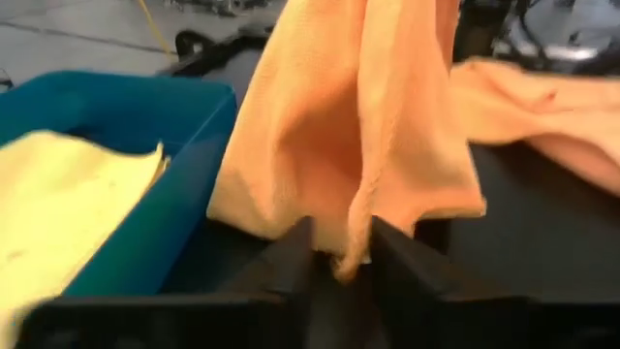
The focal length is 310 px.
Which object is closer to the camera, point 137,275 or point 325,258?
point 137,275

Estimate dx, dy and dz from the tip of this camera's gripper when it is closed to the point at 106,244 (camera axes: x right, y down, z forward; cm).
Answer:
(-10.4, 1.1, 3.2)

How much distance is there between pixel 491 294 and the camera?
5.6 cm

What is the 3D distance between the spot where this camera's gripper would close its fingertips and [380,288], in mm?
25

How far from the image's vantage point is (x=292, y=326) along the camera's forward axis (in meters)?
0.062

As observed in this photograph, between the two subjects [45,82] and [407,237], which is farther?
[45,82]

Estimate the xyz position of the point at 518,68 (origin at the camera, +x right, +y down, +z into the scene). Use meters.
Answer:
(0.283, -0.150, 0.425)

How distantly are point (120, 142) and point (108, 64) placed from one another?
3.091 m

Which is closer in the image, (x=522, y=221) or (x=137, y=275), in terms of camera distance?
(x=137, y=275)

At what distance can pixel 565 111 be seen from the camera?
0.351m

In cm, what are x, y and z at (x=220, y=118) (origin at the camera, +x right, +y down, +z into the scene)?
(-7.1, -4.6, 24.2)

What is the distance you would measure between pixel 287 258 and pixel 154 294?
162 mm

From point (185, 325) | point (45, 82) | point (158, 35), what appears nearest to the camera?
point (185, 325)

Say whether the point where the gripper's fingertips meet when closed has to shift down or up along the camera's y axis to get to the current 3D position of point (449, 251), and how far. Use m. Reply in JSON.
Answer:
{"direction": "down", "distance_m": 0.033}

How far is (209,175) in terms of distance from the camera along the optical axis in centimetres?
24.1

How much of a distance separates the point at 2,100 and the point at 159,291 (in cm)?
22.1

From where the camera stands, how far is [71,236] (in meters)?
0.213

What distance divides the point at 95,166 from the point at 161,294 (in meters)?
0.139

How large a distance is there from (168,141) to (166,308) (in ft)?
1.009

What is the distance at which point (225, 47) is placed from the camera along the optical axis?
20.03 inches

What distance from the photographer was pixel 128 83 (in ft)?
0.938

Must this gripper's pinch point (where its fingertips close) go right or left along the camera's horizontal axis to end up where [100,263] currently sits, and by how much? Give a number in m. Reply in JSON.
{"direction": "left", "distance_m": 0.105}

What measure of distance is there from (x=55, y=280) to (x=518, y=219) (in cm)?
32.0

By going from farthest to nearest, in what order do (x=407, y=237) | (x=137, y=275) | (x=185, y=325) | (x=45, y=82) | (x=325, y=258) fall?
(x=45, y=82) → (x=325, y=258) → (x=137, y=275) → (x=407, y=237) → (x=185, y=325)

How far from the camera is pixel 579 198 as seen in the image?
0.839 ft

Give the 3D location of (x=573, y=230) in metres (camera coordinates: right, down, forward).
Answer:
(0.195, 0.039, 0.231)

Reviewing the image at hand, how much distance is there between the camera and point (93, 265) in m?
0.136
